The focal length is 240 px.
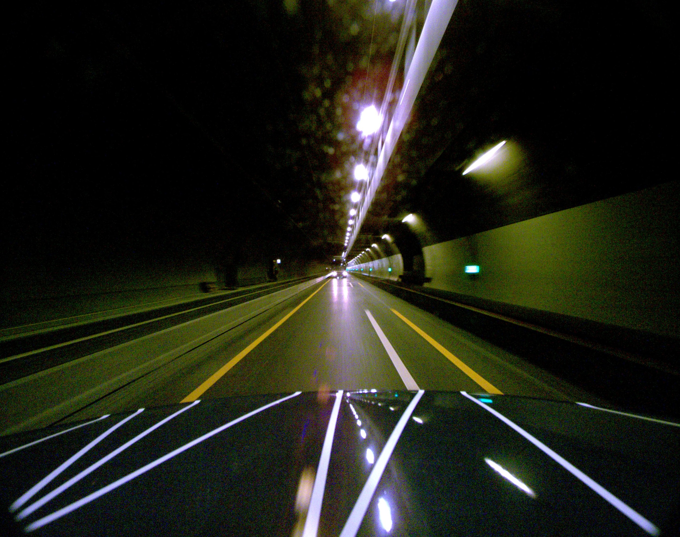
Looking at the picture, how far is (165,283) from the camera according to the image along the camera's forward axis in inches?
550

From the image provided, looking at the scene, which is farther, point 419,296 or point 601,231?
point 419,296

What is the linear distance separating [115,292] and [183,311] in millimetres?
3350

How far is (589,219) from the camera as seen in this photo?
6011mm

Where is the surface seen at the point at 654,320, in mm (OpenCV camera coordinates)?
(6336, 988, 4832)

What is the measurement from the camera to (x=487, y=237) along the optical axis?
33.8 ft

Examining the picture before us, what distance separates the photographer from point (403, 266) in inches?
995

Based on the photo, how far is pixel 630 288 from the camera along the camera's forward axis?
5.33 metres

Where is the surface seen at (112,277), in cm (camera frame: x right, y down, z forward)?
(-1033, 28, 1076)

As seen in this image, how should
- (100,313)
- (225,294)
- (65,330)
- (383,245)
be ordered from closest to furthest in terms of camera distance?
1. (65,330)
2. (100,313)
3. (225,294)
4. (383,245)

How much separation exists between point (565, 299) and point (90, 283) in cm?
1701

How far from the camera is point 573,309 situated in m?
6.51

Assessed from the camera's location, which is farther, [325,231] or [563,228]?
[325,231]

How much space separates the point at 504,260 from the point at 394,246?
1667 cm

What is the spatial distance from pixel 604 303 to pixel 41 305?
1680cm

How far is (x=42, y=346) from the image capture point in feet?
19.2

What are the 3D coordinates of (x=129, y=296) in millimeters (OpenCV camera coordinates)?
(-10186, 1229, 11502)

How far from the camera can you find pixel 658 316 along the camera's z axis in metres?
4.80

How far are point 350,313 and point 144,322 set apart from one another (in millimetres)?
7203

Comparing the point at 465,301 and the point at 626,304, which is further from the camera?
the point at 465,301

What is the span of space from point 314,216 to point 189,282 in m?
16.4

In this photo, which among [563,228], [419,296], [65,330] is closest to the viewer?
[563,228]

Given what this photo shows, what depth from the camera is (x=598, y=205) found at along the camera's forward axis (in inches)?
225
